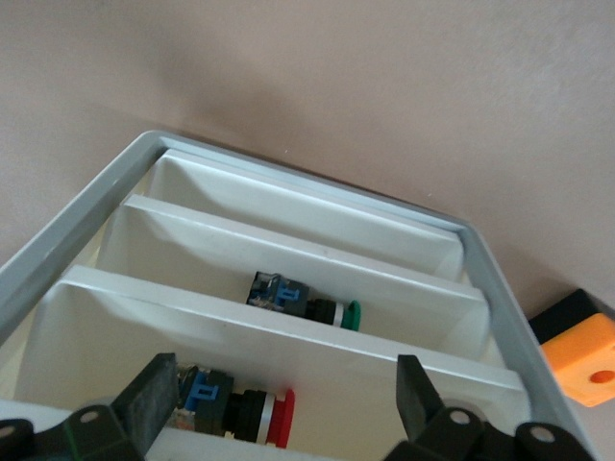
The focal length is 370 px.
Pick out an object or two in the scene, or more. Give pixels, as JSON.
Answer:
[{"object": "drawer", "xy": [288, 316]}]

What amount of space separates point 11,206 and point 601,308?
0.57 m

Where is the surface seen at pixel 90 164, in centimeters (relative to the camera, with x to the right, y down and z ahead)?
(-19.2, -6.1, 32.3)

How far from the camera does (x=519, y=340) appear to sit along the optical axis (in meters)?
0.23

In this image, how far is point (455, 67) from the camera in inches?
10.02

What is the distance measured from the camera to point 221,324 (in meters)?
0.18

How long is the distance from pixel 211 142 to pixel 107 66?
91 mm

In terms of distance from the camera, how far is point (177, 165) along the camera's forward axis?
0.28 meters

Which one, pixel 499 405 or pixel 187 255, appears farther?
pixel 187 255

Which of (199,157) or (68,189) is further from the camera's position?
(68,189)

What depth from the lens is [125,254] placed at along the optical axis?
240mm

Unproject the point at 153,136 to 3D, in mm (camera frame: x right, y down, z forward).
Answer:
(-119, -74, 280)

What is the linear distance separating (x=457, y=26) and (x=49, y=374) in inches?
12.10

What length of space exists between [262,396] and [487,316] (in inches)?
6.32

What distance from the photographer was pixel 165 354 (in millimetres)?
146

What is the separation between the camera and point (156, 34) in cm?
25.7

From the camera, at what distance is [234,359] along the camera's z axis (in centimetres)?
21.0

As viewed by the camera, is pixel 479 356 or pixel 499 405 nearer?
pixel 499 405
